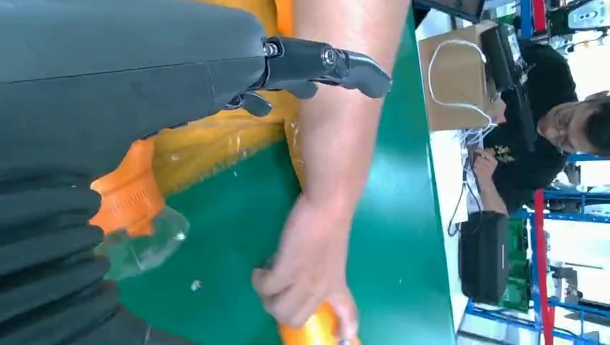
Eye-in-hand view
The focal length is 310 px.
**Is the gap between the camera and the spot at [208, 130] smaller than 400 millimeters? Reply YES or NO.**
YES.

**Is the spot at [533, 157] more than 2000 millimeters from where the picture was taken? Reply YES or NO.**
NO.

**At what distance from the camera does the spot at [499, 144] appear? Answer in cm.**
106.4 centimeters.

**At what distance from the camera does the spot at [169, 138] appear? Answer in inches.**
10.4 inches.

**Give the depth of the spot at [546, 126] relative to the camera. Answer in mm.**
922 millimeters.

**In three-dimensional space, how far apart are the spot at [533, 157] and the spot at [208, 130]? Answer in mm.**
1102 millimeters.

